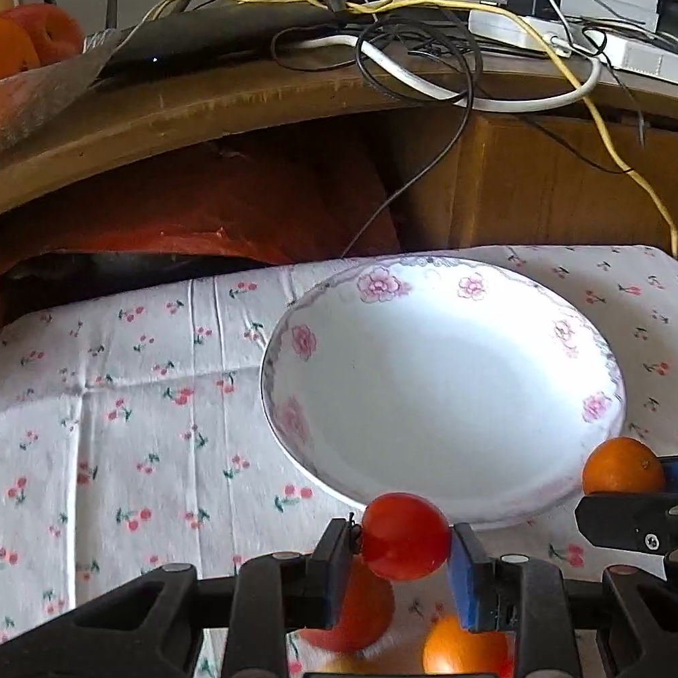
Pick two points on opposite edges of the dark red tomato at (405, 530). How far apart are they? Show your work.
True size ≈ 2.6 cm
Opposite edges: (405, 493), (405, 580)
Size in the image = 580 − 493 = 87 px
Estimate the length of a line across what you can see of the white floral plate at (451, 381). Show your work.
True size ≈ 18.1 cm
Opposite edges: (263, 360), (624, 416)
Size in the image = √((624 − 263)² + (416 − 360)²) = 365 px
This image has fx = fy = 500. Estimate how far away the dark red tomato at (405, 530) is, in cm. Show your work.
Distance from the camera = focal length × true size / size in the image = 500 × 2.6 / 87 = 14.9 cm
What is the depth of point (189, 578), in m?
0.09
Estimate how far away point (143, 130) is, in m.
0.20
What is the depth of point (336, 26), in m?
0.29
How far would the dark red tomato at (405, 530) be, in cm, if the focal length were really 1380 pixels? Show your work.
Distance from the camera = focal length × true size / size in the image = 1380 × 2.6 / 87 = 41.2 cm
